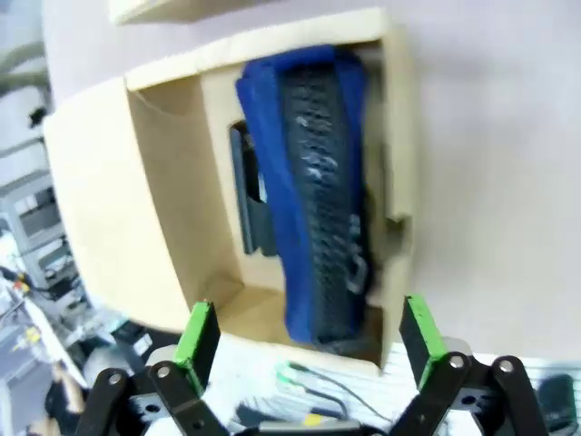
[request] How far does the camera sit from the stapler at pixel (250, 210)?
[reply] 28.0 cm
[request] What's the range from the camera to the surface at (339, 102)?
[reply] 14.4 cm
[request] farther from camera: the pouch at pixel (319, 182) or the box wall at pixel (152, 212)?
[reply] the box wall
